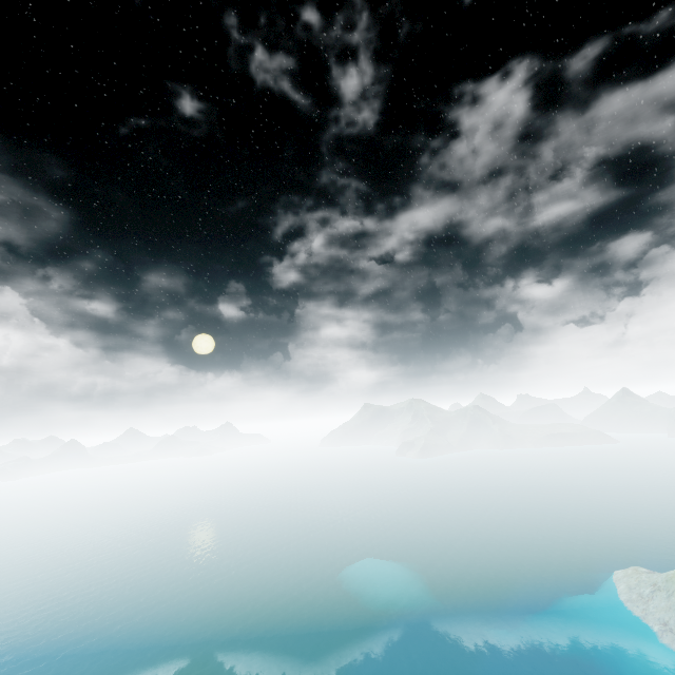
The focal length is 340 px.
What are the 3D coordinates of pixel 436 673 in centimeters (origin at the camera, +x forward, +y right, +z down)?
(5994, 1751, 5966)

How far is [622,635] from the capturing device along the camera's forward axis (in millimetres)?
54906

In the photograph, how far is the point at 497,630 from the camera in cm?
6231

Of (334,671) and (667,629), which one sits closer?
(667,629)

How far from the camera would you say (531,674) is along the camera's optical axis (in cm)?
5469

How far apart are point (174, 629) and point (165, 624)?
157 inches

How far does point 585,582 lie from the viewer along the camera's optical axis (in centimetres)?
7706

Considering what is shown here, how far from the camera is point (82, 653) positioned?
70938mm

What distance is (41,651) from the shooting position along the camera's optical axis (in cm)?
7625

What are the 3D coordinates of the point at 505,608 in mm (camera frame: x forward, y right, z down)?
(72562, 36168, 58163)

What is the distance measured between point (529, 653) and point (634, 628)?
17080mm

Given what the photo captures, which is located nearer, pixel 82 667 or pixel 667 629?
pixel 667 629

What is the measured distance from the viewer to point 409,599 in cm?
7406

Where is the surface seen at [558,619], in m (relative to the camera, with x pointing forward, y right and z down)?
(62.25, 40.75, 52.04)

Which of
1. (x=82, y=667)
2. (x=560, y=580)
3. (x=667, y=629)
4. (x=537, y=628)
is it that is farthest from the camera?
(x=560, y=580)

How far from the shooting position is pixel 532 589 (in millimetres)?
79125

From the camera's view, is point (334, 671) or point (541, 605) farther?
point (541, 605)

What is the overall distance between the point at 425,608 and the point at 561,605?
86.4 feet

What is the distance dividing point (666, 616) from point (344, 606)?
59782mm

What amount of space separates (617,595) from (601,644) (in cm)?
1241

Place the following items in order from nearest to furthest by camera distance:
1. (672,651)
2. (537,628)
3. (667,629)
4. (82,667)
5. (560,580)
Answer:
(672,651), (667,629), (537,628), (82,667), (560,580)

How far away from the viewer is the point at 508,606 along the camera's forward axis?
72.4 metres

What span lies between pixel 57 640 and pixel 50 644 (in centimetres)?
133
